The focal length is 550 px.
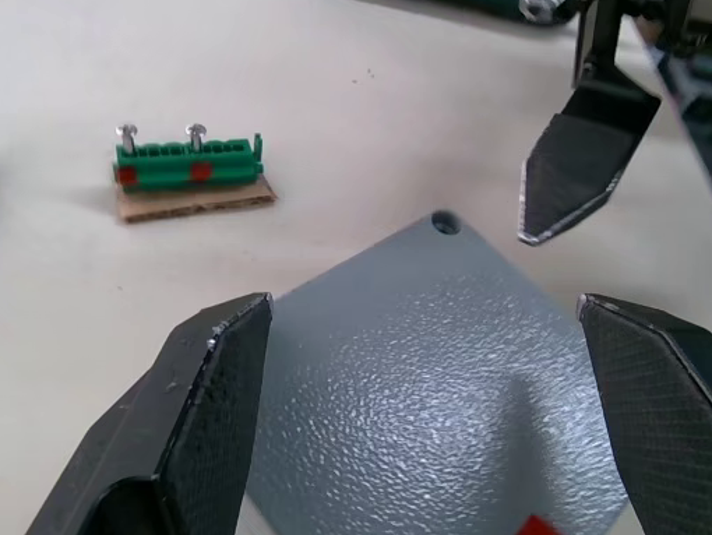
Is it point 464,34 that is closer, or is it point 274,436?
point 274,436

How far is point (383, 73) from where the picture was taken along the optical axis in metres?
0.273

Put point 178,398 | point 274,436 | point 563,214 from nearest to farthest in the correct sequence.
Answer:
point 178,398 < point 274,436 < point 563,214

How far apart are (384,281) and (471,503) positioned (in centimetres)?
5.7

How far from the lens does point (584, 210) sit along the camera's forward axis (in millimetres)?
140

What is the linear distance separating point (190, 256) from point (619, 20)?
0.509 ft

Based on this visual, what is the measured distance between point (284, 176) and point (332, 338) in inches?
4.50

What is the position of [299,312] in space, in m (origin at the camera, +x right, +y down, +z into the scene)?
(-0.013, 0.010, 0.130)

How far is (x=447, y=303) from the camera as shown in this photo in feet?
0.410

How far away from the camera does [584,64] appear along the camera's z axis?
174 mm

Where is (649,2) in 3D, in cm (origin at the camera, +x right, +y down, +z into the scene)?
(8.7, -7.8, 15.8)

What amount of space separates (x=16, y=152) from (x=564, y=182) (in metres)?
0.186

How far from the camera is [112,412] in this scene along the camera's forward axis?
0.065 m

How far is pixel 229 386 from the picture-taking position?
75mm

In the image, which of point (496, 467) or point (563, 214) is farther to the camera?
point (563, 214)

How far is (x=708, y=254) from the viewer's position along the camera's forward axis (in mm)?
229

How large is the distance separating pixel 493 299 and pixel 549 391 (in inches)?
1.11

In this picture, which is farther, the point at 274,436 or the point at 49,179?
the point at 49,179

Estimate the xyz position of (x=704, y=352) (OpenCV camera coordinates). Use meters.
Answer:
(0.045, 0.011, 0.070)

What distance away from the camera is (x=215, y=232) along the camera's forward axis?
18.8cm

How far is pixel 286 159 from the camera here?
8.61 inches

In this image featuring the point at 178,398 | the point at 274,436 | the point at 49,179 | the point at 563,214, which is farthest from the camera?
the point at 49,179

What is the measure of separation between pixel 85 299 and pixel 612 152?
16.0 cm
